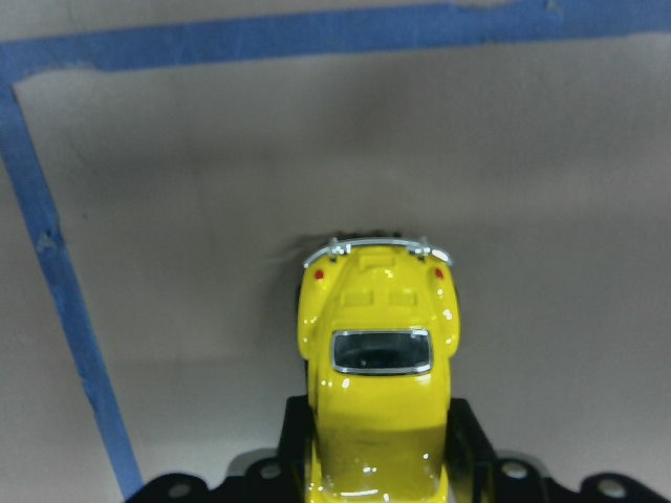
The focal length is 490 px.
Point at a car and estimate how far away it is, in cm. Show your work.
Position in the image: (379, 306)
Opposite edges: (308, 370), (449, 369)
Span in pixels = √((449 − 308)² + (370 − 369)²) = 141 px
True span ≈ 3.9 cm
Distance = focal length × true span / span in pixels = 490 × 3.9 / 141 = 13.6 cm
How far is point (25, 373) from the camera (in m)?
0.16
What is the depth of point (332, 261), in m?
0.14
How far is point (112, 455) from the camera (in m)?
0.18
